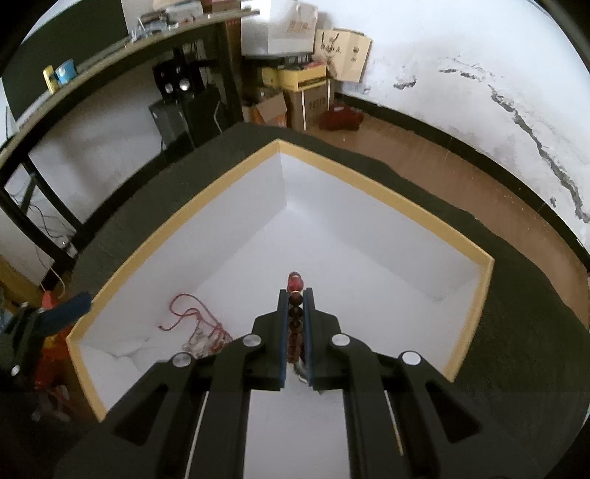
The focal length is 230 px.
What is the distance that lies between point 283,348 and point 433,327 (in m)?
0.198

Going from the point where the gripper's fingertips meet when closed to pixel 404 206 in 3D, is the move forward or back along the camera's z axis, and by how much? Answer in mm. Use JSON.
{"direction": "forward", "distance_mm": 44}

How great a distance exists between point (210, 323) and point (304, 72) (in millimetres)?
1155

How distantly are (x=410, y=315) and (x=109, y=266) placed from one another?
0.446 m

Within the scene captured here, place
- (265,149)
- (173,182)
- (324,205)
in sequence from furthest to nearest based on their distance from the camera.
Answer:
(173,182) → (324,205) → (265,149)

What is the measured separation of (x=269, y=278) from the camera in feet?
0.843

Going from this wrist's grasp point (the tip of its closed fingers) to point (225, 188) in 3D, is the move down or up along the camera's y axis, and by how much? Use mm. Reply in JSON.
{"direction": "up", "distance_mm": 88}

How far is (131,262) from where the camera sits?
0.524 feet

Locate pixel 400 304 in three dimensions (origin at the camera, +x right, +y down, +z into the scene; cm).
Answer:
(11.6, 7.0, 22.7)

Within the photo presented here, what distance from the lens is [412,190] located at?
329mm

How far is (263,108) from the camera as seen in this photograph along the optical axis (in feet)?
3.045

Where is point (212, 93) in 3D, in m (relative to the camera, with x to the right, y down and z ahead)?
(-0.361, -0.641, 0.775)

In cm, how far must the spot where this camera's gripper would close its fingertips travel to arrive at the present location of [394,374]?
7.4

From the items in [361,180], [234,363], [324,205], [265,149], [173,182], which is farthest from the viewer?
[173,182]

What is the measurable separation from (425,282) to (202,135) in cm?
101.6

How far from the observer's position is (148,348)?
0.210 meters

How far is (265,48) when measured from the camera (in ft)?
2.622

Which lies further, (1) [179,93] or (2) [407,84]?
(2) [407,84]

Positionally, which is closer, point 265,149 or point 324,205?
point 265,149

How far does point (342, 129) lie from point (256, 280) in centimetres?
125.5

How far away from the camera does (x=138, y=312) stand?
0.620 ft

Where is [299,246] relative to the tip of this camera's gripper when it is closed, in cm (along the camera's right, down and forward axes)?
(0.3, -3.1, 14.9)

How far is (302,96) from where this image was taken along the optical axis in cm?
103.2

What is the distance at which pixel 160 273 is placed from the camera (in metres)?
0.195

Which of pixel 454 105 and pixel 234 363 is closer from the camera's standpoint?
pixel 234 363

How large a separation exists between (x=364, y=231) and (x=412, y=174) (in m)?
0.986

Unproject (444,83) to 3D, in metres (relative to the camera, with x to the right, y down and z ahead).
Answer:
(0.839, -0.895, 0.835)
